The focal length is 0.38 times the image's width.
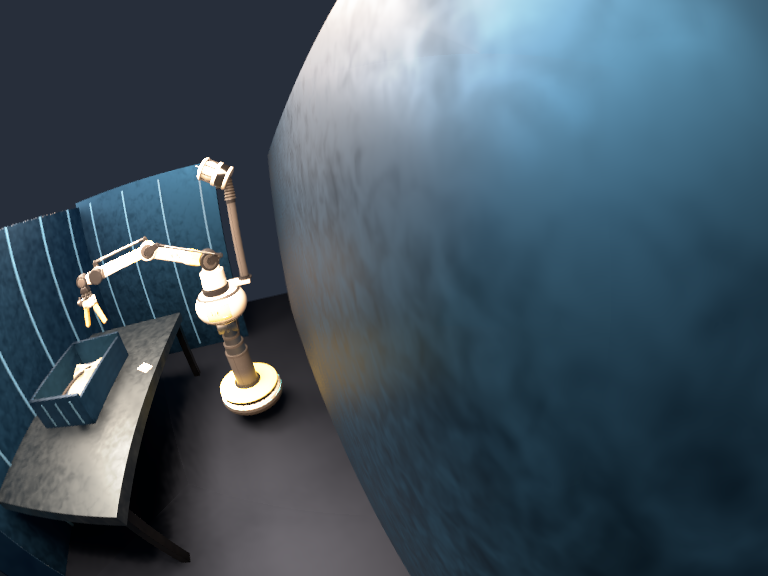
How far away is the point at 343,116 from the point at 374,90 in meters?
0.12

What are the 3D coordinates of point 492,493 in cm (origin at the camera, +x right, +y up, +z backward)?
(10.9, -20.6, -22.5)

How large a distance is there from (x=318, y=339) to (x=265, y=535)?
44.10 inches

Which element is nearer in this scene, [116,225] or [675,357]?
[675,357]

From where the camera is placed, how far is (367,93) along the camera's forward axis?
0.29 metres

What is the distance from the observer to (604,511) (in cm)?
10.6

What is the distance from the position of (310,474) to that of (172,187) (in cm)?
262.5

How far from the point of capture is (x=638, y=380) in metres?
0.10

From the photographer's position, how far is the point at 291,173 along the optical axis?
1037 millimetres

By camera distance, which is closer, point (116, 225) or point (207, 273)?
point (207, 273)

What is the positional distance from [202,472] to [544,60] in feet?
7.13

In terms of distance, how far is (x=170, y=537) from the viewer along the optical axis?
851 mm

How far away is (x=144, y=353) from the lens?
1505 mm

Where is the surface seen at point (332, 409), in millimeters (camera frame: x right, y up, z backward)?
(-294, -693, -1536)

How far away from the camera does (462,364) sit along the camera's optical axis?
0.24 m

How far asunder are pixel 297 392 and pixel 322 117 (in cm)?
205.4

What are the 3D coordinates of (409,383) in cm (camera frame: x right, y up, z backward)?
(3.4, -12.7, -36.9)

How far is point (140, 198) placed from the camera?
1.95 meters

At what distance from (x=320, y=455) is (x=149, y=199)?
2.63 m

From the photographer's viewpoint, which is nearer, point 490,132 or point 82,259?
point 490,132

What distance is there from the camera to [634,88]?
0.219ft

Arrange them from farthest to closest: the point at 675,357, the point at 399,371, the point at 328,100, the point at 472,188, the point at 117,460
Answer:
the point at 117,460 > the point at 328,100 > the point at 399,371 > the point at 472,188 > the point at 675,357

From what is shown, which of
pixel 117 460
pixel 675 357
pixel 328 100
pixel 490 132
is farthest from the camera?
pixel 117 460
